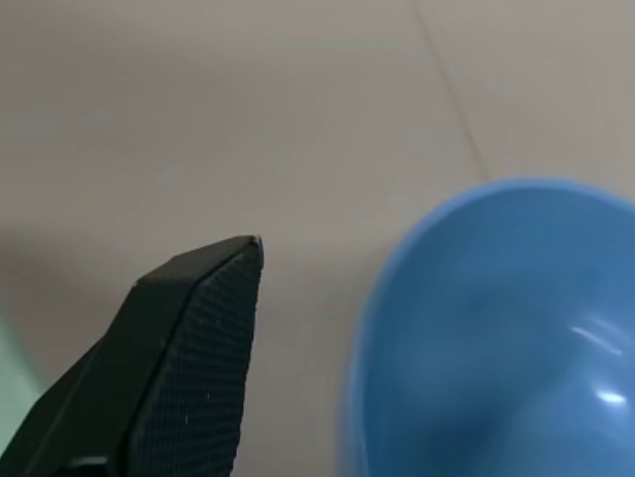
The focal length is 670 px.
[request] What's the camera depth reading for point column 220, row 469?
[reply] 0.085 m
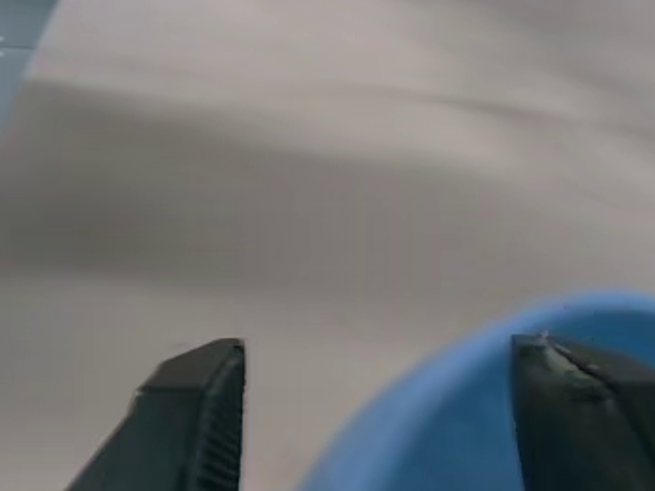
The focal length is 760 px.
[request] What's the camera depth reading for point column 232, row 136?
[reply] 0.301 m
